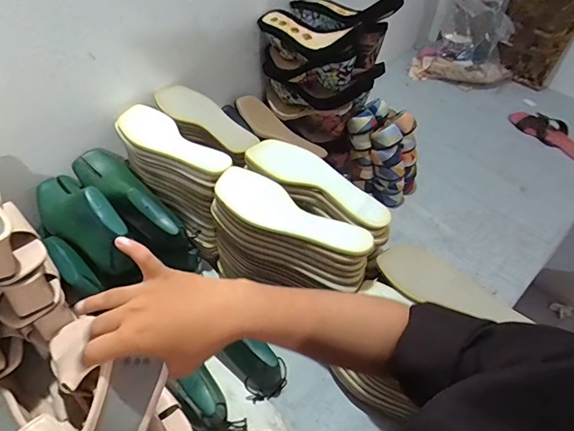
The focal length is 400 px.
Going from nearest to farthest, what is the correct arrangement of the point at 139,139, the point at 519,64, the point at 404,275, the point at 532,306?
the point at 404,275 → the point at 139,139 → the point at 519,64 → the point at 532,306

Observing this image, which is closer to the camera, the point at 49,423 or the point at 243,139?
the point at 49,423

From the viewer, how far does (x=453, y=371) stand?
1.054ft

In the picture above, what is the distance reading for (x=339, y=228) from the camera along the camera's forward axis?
0.55 m

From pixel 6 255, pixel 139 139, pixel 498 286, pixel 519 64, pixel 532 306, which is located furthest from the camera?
pixel 532 306

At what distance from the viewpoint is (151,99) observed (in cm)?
73.4

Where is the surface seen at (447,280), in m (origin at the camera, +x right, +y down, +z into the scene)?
(0.220, 0.089, 0.548)

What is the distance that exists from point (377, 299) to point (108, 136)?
57.5 centimetres

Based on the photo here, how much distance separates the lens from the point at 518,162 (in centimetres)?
101.6

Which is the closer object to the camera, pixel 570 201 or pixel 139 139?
pixel 139 139

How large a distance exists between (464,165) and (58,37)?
32.46 inches

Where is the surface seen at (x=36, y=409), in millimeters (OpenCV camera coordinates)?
(-361, 279, 576)

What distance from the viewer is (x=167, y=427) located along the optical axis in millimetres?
503

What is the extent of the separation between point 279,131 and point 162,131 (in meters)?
0.29

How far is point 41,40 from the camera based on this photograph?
568 millimetres

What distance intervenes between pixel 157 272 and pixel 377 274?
33.7 cm

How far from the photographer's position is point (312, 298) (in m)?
0.36

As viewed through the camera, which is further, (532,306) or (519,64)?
(532,306)

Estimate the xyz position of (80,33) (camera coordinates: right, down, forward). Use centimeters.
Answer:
(-30.8, -27.0, 59.4)

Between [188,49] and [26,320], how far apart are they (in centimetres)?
52.6

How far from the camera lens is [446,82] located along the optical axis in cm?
110.8

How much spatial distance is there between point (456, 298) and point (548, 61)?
28.87 inches

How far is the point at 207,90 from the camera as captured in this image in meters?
0.82
